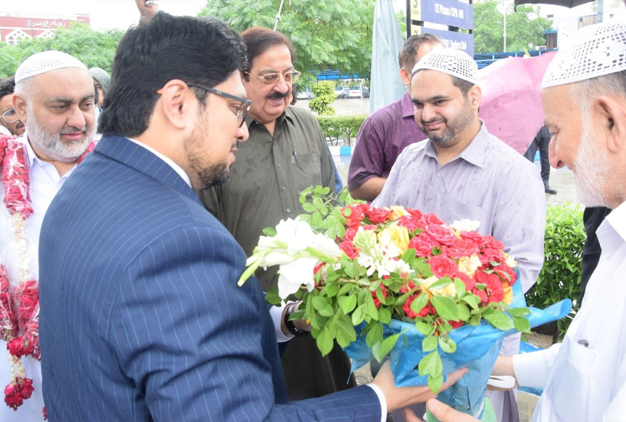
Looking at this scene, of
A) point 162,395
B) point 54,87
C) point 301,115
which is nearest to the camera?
point 162,395

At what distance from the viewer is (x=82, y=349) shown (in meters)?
1.34

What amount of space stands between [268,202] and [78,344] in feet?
6.13

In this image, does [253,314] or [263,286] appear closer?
[253,314]

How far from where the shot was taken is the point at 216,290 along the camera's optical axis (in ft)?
4.26

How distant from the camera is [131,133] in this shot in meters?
1.51

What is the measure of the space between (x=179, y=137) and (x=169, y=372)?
2.26ft

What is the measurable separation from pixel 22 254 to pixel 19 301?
250 millimetres

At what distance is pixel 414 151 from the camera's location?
10.0 feet

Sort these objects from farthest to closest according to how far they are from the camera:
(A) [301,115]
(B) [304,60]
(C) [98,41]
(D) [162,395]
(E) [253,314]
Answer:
1. (C) [98,41]
2. (B) [304,60]
3. (A) [301,115]
4. (E) [253,314]
5. (D) [162,395]

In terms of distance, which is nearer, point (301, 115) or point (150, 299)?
point (150, 299)

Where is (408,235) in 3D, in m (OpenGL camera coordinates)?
(0.31, -0.08, -1.63)

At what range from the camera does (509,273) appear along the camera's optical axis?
5.21 feet

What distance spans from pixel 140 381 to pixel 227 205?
191 cm

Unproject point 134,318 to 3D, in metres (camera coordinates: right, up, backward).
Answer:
(-0.44, -0.27, -1.23)

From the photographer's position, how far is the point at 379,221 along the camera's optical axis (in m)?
1.89

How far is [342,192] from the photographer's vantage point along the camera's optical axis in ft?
6.68

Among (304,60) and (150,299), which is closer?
(150,299)

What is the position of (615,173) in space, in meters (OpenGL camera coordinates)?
(0.94, 0.11, -1.54)

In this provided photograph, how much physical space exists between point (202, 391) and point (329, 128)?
1808 centimetres

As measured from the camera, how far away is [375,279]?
1.51 m

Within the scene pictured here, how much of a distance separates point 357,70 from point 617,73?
81.0ft

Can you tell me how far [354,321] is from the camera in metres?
1.38
